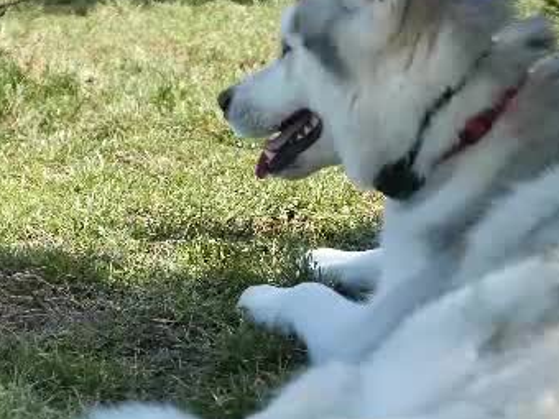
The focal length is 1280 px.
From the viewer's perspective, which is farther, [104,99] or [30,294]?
[104,99]

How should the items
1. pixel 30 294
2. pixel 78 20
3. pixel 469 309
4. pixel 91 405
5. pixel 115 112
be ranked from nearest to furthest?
pixel 469 309 → pixel 91 405 → pixel 30 294 → pixel 115 112 → pixel 78 20

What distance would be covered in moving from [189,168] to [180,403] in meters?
2.98

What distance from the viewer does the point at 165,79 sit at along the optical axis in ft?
27.3

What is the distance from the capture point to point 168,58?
9.51 m

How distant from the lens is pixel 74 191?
19.6ft

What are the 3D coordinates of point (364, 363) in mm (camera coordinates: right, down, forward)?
(192, 348, 2893)

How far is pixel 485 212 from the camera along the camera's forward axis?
3.32 m

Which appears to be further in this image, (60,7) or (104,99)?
(60,7)

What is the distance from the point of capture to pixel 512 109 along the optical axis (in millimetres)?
3444

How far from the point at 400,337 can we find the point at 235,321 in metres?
1.26

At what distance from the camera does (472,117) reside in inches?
136

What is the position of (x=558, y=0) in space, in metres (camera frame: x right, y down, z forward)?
(0.69, -0.52, 3.11)

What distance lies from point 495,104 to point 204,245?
5.65 ft

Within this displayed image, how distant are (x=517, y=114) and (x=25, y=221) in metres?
2.59

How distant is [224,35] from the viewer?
10485mm

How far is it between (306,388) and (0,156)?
4303 mm

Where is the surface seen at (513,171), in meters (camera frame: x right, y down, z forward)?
(0.62, -0.10, 3.36)

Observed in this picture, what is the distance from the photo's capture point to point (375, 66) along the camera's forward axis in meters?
3.57

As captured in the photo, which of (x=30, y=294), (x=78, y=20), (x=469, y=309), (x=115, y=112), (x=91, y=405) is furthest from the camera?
(x=78, y=20)

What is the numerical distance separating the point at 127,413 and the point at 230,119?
1.49 meters

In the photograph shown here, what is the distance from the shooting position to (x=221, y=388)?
11.6 feet

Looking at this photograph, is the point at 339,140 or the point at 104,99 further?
the point at 104,99
